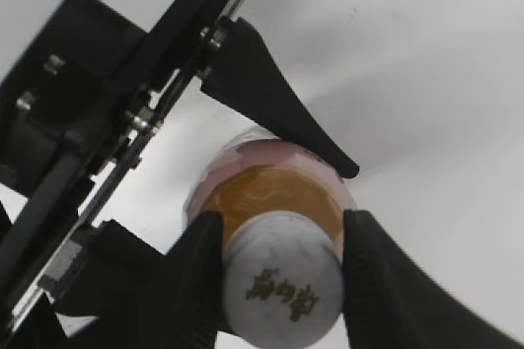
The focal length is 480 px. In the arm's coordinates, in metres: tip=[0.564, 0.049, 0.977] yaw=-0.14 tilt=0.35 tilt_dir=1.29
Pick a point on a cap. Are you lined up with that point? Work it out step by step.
Cap: pixel (284, 280)
Where the gripper would land: (284, 247)
Error right in the image ≈ 0.000 m
Error up in the image ≈ -0.004 m
Image right, in the arm's axes = (cos(yaw), sin(yaw)) = (cos(-0.14), sin(-0.14)) = (0.990, -0.140)
Image up, in the arm's axes = (-sin(yaw), cos(yaw)) = (0.140, 0.990)
Move = error right * image right + error up * image up = 0.000 * (0.990, -0.140) + (-0.004) * (0.140, 0.990) = (-0.001, -0.004) m
Target = tip + move = (0.564, 0.049) + (-0.001, -0.004) = (0.563, 0.045) m
Distance to move = sqrt((-0.001)^2 + (-0.004)^2) = 0.004 m
Lined up (within 0.02 m)? 0.004 < 0.02, so yes
